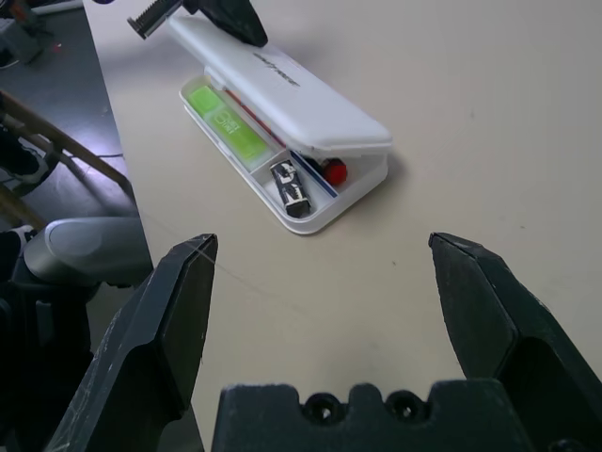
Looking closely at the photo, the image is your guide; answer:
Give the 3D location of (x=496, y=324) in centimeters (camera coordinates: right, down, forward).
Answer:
(4.6, 2.3, 8.3)

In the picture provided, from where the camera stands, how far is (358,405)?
61mm

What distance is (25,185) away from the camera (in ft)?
3.871

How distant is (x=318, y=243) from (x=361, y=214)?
0.116ft

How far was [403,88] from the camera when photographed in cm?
29.8

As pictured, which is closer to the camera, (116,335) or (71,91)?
(116,335)

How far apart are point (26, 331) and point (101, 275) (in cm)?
10.9

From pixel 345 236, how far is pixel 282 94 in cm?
9.7

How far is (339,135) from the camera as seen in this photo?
200 millimetres

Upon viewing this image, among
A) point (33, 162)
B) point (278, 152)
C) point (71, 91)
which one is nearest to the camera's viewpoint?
point (278, 152)

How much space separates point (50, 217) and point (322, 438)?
161.6 cm

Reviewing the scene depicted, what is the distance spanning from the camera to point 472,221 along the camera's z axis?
0.754ft

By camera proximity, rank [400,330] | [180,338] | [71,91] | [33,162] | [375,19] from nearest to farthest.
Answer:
[180,338]
[400,330]
[375,19]
[33,162]
[71,91]

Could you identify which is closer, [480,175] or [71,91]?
[480,175]

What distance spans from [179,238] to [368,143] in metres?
0.152

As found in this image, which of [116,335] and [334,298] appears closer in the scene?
[116,335]

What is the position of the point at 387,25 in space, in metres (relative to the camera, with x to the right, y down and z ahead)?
(0.085, -0.184, 0.341)

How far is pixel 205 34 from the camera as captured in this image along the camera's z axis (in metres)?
0.261

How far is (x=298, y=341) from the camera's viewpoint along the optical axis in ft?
0.709

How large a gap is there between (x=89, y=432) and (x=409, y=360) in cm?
17.2

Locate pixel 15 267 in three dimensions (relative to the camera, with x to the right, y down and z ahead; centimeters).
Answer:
(-31.8, 4.9, 41.6)

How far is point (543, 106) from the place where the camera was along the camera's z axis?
0.261 meters

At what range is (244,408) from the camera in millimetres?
61
